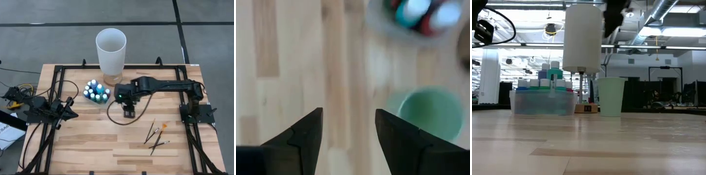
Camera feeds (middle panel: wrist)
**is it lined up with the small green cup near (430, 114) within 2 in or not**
No

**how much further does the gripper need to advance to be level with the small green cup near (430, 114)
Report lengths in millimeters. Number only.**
96

